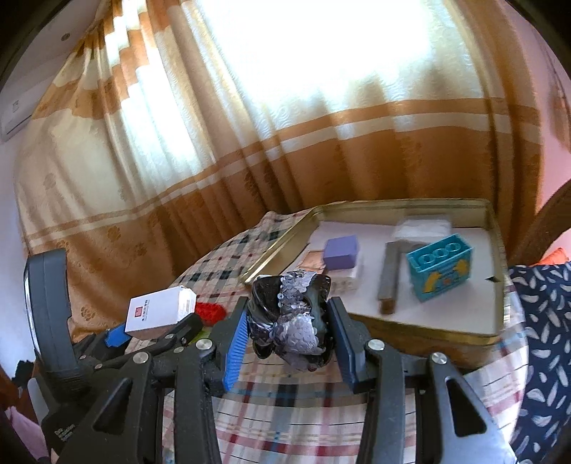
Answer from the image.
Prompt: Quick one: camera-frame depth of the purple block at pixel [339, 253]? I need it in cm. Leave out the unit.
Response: 24.6

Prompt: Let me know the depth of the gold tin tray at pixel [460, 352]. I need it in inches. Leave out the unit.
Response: 4.2

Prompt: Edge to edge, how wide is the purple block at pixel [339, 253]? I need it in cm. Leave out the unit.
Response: 4.1

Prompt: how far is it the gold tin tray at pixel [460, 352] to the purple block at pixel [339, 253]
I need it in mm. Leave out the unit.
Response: 168

